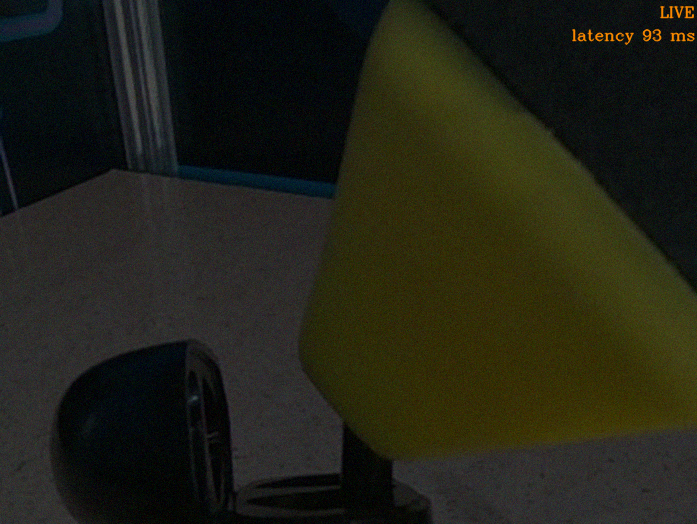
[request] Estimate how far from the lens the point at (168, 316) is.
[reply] 489 mm
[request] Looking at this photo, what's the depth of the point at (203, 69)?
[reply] 771 mm
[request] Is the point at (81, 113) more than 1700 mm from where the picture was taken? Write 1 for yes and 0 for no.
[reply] 0
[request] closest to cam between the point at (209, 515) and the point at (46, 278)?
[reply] the point at (209, 515)
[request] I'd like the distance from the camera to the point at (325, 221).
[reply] 640 mm
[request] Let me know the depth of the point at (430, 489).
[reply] 332 mm
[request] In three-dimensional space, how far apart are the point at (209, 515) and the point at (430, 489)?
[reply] 281 mm
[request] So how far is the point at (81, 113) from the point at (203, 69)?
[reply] 125 mm
